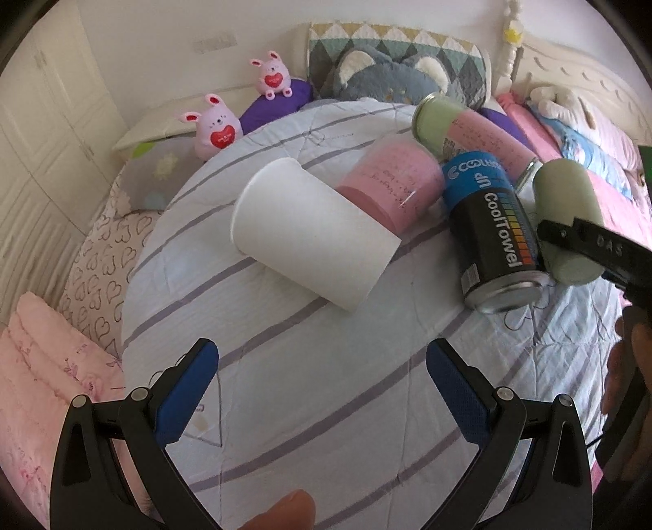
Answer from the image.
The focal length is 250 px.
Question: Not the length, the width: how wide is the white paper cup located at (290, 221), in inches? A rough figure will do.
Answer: About 2in.

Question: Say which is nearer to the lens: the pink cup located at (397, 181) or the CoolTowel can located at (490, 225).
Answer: Closer: the CoolTowel can

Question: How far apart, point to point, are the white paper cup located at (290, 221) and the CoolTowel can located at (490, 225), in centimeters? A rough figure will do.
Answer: About 12cm.

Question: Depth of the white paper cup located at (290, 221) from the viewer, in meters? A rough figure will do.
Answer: The camera is 0.13m from the white paper cup located at (290, 221).

